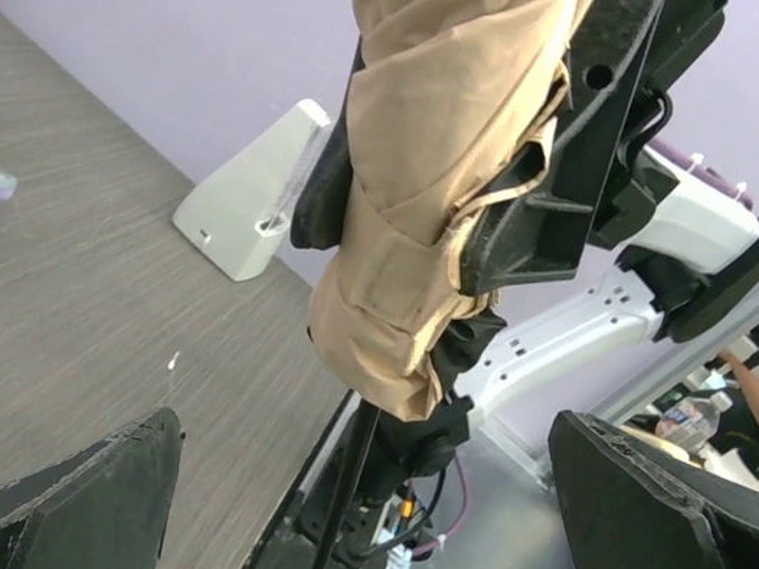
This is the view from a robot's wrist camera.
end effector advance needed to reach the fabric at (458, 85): 5 cm.
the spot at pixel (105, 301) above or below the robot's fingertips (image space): Above.
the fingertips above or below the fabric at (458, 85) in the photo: Below.
